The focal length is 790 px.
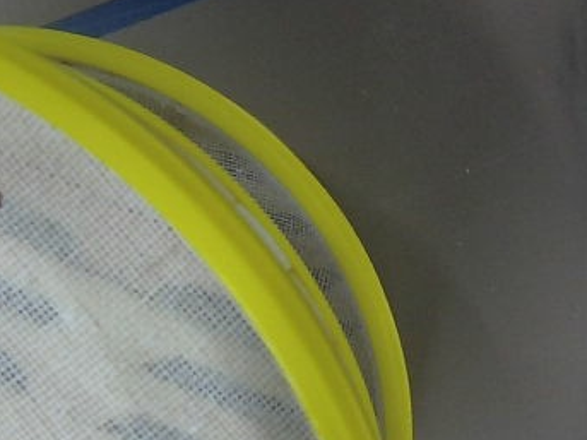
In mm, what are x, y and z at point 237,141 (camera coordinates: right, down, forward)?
(-16, -23, 235)

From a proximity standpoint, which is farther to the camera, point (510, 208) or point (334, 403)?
point (510, 208)

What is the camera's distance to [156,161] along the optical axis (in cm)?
12.4

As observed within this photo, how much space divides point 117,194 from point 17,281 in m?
0.03

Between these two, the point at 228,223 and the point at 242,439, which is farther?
the point at 242,439

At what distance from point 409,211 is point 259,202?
0.06 m

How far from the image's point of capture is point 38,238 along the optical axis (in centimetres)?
16.8

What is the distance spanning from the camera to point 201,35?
26.7 cm

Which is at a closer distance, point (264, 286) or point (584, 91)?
point (264, 286)

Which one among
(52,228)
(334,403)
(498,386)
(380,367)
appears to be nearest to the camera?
(334,403)

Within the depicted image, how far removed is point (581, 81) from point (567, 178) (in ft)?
0.10

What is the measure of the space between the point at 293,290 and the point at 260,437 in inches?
2.11

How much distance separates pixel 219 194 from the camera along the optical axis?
12.9 centimetres

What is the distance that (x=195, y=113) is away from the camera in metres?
0.23

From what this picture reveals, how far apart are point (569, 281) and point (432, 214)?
0.05m

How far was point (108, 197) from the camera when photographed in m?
0.16

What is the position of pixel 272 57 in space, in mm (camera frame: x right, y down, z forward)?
(-7, -53, 265)

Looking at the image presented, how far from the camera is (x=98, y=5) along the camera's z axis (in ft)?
0.89

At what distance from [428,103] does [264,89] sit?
0.177 ft

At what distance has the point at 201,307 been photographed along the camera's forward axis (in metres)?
0.17

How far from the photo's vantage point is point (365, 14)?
26.2 centimetres

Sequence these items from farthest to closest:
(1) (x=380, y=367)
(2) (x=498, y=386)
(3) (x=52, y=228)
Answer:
(2) (x=498, y=386) > (1) (x=380, y=367) > (3) (x=52, y=228)

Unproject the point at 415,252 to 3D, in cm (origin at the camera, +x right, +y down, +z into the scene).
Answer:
(4.0, 1.1, 26.1)
